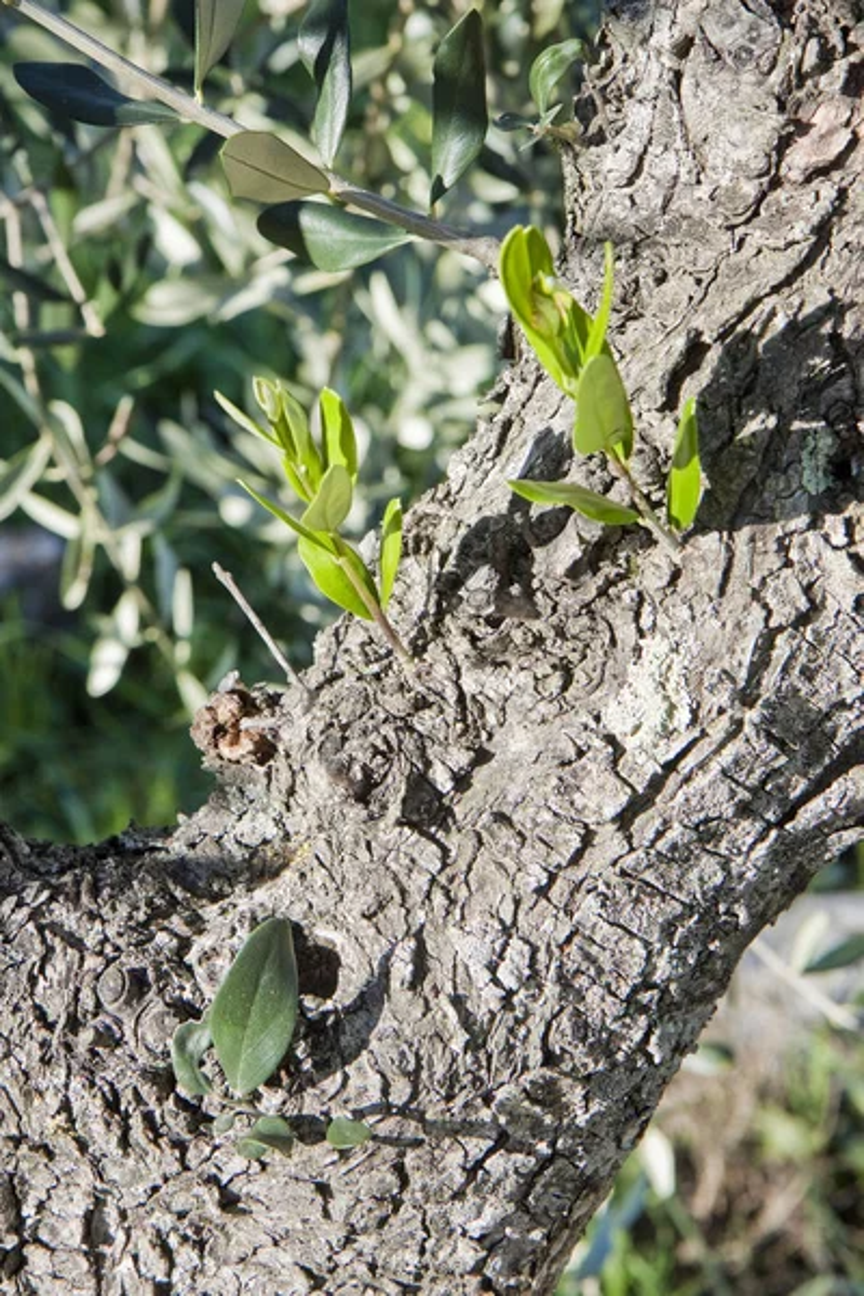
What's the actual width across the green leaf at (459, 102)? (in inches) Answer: approx. 0.5 in
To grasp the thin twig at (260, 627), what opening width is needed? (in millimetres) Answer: approx. 2 mm
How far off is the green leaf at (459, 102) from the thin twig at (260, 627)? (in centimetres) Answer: approx. 13.4 cm
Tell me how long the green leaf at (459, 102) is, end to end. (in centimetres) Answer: approx. 4.7 cm
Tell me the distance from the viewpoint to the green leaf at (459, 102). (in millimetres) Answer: approx. 509 mm
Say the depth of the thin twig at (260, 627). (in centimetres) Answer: approx. 49.9 cm
